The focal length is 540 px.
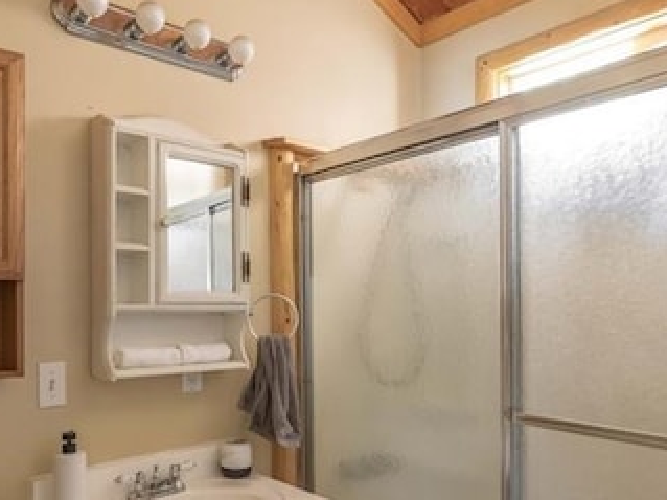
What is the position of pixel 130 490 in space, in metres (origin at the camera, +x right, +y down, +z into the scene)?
(-0.56, 0.67, 1.37)

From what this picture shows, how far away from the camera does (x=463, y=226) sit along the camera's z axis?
164 centimetres

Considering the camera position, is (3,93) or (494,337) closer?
(3,93)

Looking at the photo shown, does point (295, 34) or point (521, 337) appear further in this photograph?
point (295, 34)

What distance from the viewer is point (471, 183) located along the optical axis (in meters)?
1.63

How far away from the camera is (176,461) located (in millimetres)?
1483

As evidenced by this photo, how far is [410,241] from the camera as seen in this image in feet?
5.83

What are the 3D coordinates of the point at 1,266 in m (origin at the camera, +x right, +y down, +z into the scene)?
(-0.73, 0.04, 1.10)

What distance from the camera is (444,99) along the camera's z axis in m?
2.55

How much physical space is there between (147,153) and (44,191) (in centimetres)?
29

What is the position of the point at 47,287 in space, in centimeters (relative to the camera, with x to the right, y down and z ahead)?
(-75, 10, 131)

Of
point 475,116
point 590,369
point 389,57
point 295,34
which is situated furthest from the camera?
point 389,57

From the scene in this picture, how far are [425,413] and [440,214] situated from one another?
1.98ft

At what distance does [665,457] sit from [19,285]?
4.88ft

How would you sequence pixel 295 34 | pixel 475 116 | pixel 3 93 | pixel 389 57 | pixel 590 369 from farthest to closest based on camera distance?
1. pixel 389 57
2. pixel 295 34
3. pixel 475 116
4. pixel 590 369
5. pixel 3 93

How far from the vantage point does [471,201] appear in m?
1.63

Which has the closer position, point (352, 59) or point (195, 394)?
point (195, 394)

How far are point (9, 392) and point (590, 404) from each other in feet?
4.64

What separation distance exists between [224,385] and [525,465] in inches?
35.1

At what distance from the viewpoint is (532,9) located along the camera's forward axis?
232cm

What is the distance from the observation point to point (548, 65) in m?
2.34

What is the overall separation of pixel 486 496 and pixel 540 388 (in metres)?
0.35

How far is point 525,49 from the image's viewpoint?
7.58ft
